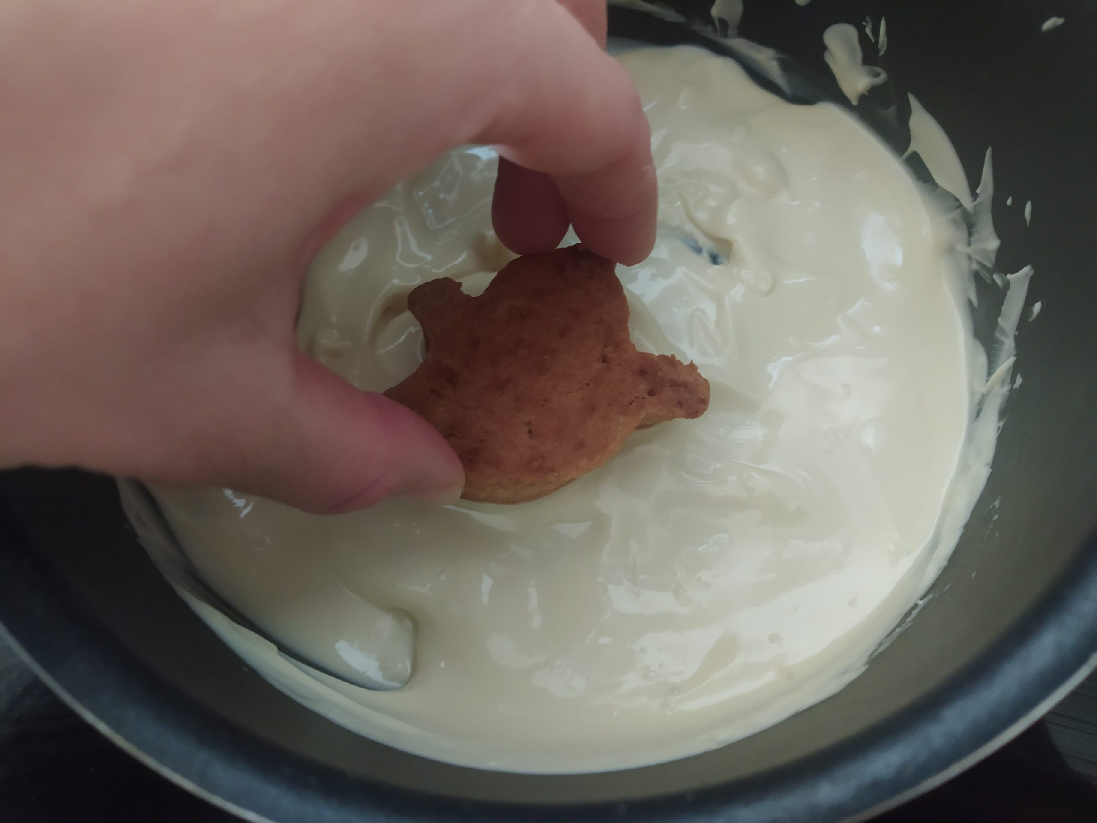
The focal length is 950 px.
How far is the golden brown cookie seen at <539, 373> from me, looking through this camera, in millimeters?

172 millimeters

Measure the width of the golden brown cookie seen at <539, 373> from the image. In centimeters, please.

5.8 centimeters

